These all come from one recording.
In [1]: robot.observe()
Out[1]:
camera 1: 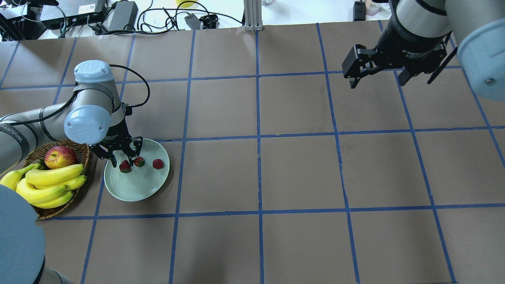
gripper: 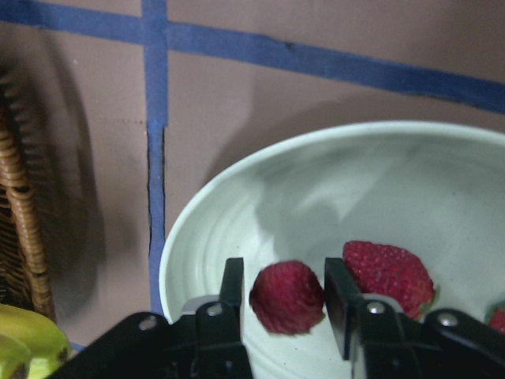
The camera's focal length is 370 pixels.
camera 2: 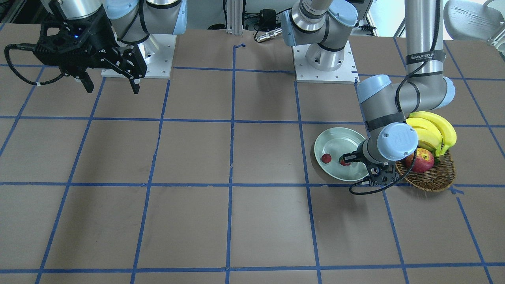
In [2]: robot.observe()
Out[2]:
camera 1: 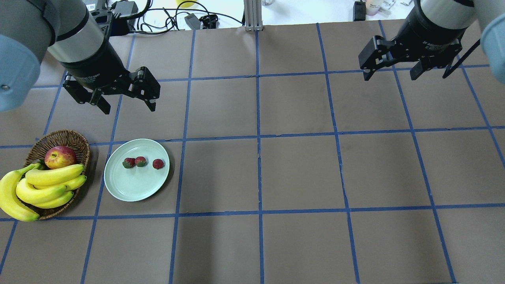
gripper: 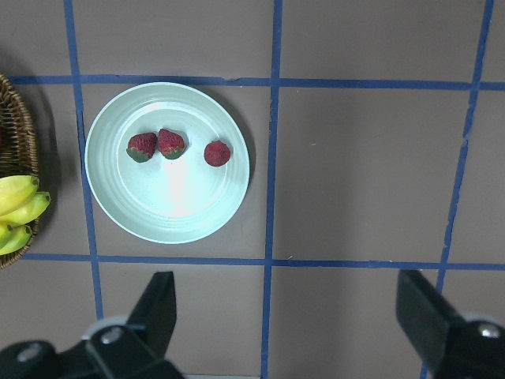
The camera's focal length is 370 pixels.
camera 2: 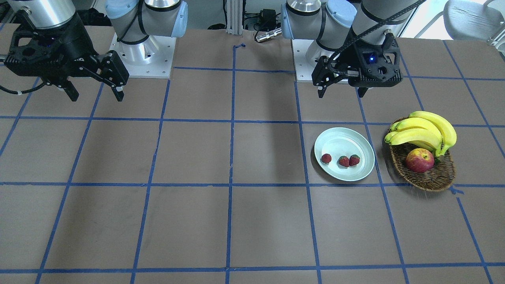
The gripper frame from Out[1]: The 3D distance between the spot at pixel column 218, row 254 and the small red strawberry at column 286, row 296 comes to 46 mm.
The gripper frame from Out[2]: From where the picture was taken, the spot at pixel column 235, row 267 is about 509 mm away.
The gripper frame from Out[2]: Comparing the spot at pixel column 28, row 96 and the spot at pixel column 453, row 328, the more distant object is the spot at pixel column 28, row 96.
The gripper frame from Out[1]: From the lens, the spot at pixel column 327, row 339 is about 195 mm away.
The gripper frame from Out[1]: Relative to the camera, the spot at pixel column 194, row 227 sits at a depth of 155 mm.
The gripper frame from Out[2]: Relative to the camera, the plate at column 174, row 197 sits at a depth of 477 mm.
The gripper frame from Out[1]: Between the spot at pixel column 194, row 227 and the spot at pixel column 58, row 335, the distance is 83 mm.
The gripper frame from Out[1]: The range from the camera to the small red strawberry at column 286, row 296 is 138 mm.
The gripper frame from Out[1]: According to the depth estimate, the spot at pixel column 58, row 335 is 167 mm from the camera.
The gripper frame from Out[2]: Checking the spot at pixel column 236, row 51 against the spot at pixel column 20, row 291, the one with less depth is the spot at pixel column 236, row 51.
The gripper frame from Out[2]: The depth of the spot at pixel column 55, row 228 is 496 mm.
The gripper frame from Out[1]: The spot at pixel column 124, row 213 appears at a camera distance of 189 mm.
